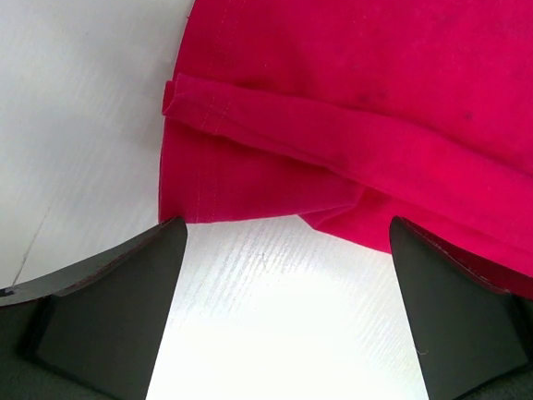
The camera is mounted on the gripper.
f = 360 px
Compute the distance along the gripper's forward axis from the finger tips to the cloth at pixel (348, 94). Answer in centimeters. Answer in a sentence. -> The approach-axis offset between the TCP and the cloth at pixel (348, 94) is 6.7 cm.
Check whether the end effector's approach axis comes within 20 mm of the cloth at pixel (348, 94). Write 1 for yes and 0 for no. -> 0
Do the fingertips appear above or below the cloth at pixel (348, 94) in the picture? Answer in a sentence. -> The fingertips appear below the cloth at pixel (348, 94) in the picture.
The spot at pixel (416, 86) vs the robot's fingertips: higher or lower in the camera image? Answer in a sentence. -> The spot at pixel (416, 86) is higher in the camera image.
